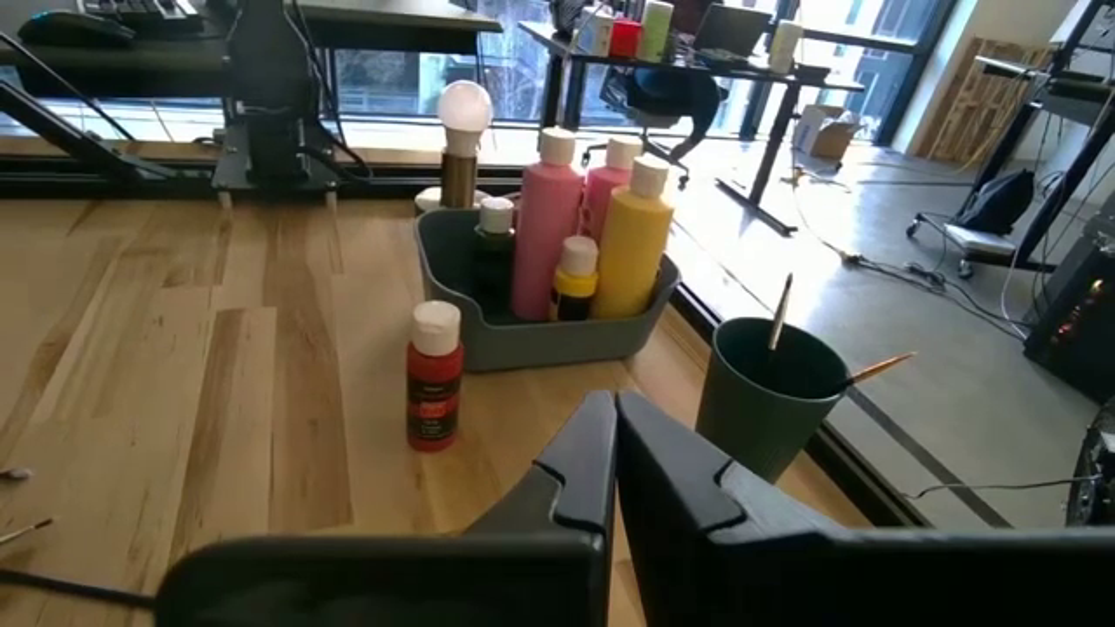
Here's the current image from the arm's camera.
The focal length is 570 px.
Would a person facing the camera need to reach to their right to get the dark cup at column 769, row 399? No
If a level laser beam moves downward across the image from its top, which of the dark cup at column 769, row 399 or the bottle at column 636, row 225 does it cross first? The bottle
